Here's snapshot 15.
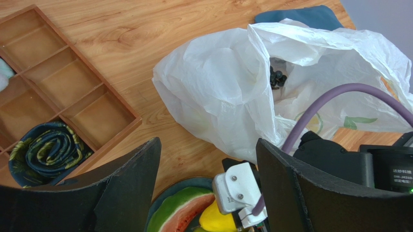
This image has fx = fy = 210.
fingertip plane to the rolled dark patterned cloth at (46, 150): 0.080 m
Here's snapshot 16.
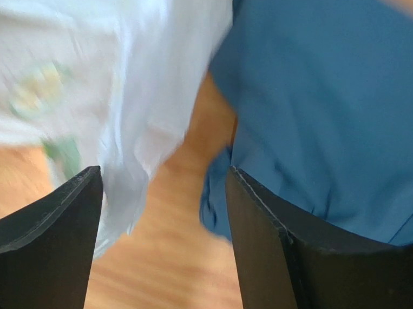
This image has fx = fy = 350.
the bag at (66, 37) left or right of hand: left
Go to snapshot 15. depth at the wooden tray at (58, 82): 0.372 m
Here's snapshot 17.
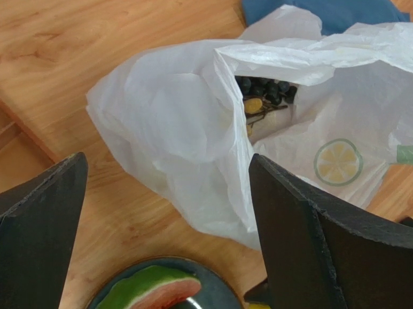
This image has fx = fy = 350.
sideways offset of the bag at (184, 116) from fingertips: 0.012 m right
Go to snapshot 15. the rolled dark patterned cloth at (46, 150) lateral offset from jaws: 0.245 m left
